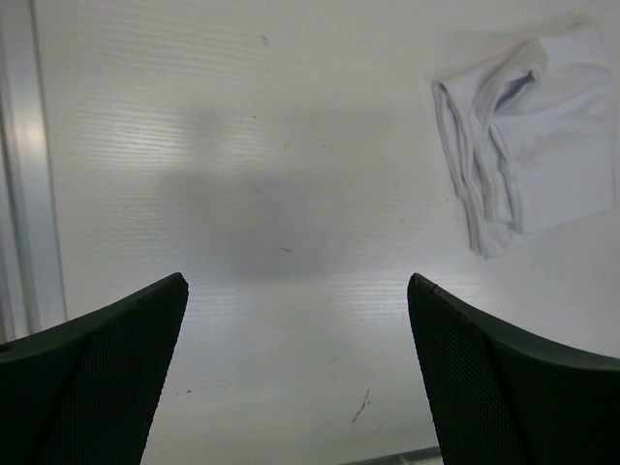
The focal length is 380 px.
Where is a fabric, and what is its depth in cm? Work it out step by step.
Location: (526, 118)
Edge pixels: (511, 50), (559, 224)
Span in pixels = √((559 - 511)² + (224 - 50)²) = 180 px
Physical span ≈ 17.2 cm
Depth = focal length · physical span / span in pixels = 380 · 17.2 / 180 = 36.3 cm
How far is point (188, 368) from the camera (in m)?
0.335
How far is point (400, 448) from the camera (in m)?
0.427
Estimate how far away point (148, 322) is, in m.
0.114
